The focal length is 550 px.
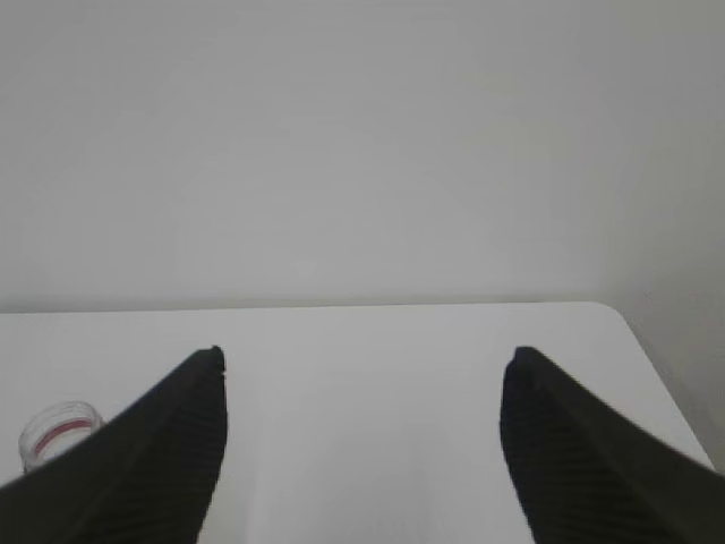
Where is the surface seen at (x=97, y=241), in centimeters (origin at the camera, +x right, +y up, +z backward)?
(-26.9, 1.0, -56.3)

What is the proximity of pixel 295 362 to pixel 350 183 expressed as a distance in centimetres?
17.9

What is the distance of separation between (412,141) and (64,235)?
35.7 centimetres

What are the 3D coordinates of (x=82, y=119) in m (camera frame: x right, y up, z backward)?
(-0.243, 0.113, -0.480)

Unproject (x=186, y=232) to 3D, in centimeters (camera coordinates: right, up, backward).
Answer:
(-17.9, 1.9, -55.7)

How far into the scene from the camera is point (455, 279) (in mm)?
598

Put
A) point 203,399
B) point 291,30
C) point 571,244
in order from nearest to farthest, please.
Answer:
point 203,399 → point 291,30 → point 571,244

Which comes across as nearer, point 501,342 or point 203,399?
point 203,399

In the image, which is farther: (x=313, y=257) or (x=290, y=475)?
(x=313, y=257)

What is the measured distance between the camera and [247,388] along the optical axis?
508mm

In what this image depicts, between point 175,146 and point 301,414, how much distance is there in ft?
0.86

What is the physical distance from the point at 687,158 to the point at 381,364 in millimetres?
337

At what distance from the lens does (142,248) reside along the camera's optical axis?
1.865 feet

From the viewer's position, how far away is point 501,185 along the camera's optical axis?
1.725ft

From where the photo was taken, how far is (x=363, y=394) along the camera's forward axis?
501 mm

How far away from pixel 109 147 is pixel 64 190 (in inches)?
2.79

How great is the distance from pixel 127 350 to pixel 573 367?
432mm

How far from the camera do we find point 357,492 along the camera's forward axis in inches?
16.67

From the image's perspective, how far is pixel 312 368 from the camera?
20.74 inches

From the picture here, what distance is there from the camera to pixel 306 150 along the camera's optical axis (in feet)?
1.64

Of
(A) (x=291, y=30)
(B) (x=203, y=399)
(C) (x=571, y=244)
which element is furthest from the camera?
(C) (x=571, y=244)

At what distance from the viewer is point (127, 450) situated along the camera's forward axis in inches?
3.08
